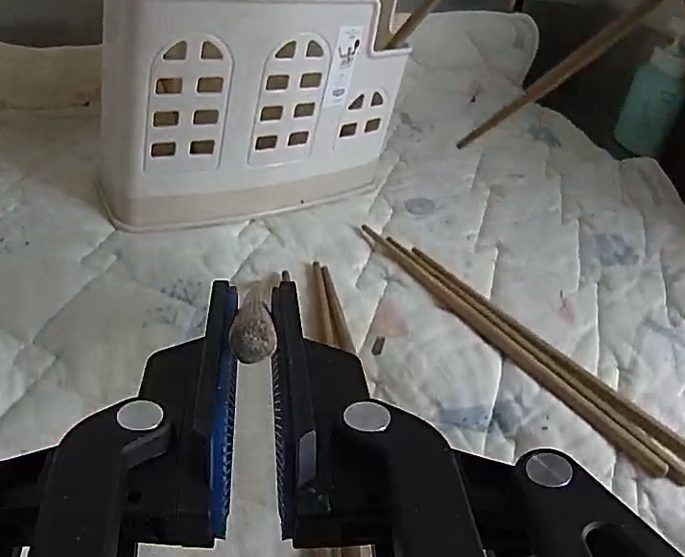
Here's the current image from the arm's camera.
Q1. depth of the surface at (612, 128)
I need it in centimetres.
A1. 65.5 centimetres.

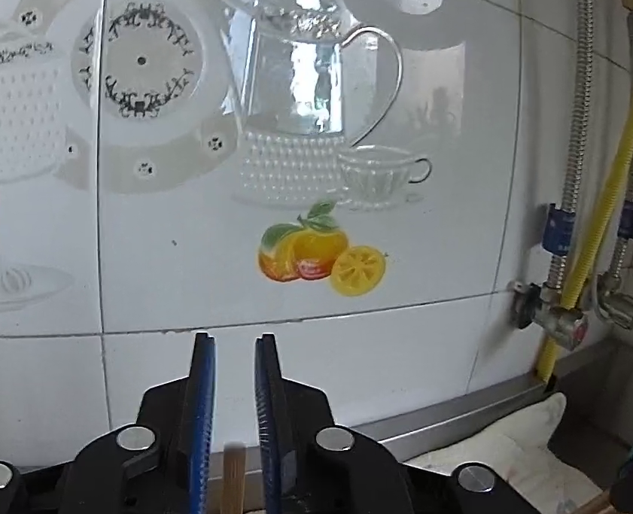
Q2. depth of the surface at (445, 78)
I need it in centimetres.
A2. 32.2 centimetres.

